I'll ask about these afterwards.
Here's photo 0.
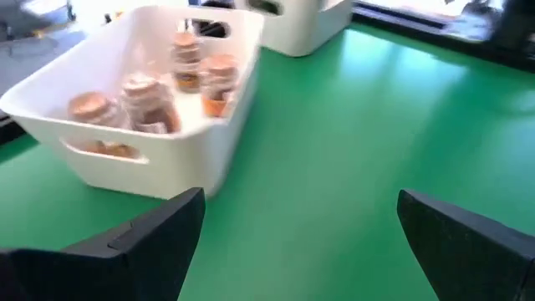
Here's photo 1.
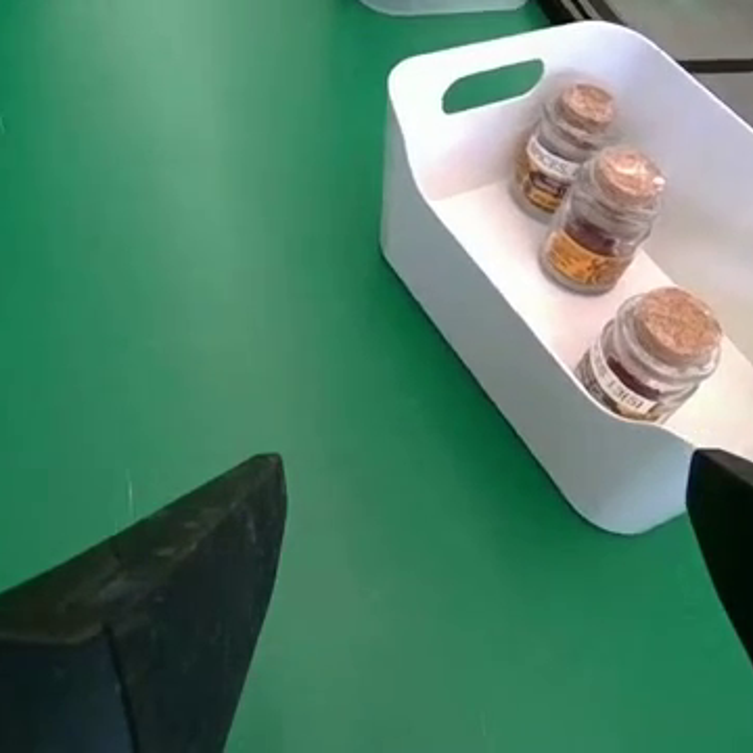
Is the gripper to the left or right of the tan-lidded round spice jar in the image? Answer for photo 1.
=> left
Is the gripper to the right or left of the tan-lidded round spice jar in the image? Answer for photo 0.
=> right
